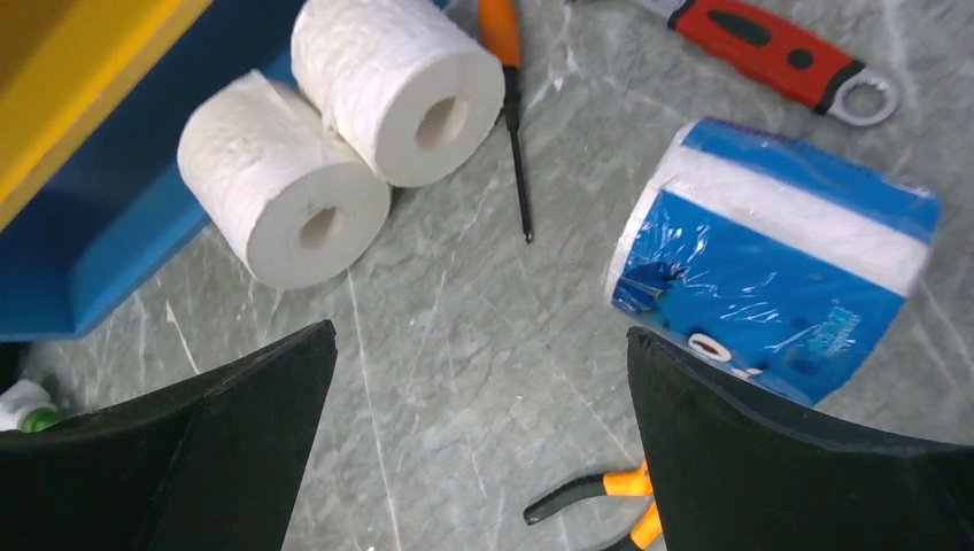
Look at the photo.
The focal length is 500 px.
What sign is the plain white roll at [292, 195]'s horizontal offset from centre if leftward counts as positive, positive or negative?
positive
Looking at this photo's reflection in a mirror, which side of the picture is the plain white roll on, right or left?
right
